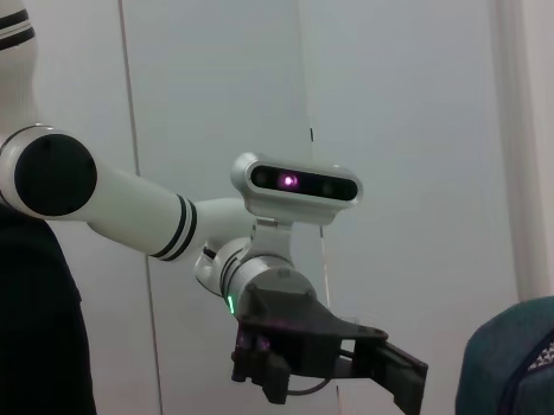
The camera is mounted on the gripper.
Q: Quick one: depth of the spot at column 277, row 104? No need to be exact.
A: 153 centimetres
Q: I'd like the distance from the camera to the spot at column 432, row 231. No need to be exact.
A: 150 centimetres
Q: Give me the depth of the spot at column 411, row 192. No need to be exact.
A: 149 centimetres
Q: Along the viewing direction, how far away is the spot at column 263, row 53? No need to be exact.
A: 153 centimetres
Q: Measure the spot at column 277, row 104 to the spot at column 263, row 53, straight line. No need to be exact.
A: 11 centimetres
